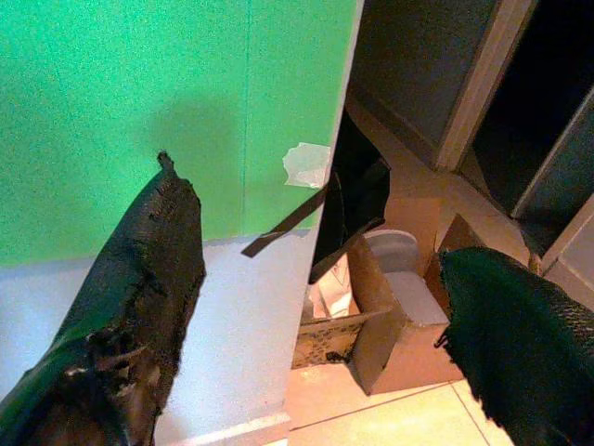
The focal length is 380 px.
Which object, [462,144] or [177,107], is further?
[462,144]

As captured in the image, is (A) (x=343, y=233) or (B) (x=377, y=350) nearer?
(A) (x=343, y=233)

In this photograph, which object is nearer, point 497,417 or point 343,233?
point 497,417

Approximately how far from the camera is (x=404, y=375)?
81.7cm

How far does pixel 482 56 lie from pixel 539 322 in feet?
4.49

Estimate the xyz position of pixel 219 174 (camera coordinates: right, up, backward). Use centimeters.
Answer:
(-6.6, 3.8, -31.6)

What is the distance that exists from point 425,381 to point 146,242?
92.0 cm

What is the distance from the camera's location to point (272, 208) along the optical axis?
0.36 metres

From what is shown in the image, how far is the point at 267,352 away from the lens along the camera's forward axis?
21.09 inches

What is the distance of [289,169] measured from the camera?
33.4cm

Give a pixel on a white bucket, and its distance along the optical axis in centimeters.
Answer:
[390, 249], 89.6 centimeters

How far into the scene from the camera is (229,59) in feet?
0.85

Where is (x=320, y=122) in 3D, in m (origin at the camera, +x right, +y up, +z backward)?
(0.019, 0.081, -0.312)

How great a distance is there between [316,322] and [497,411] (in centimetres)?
70.8

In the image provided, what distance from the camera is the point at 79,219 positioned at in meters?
0.30

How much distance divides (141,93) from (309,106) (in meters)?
0.12

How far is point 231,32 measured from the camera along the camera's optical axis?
249 mm

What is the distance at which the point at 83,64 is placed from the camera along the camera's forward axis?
23.4cm
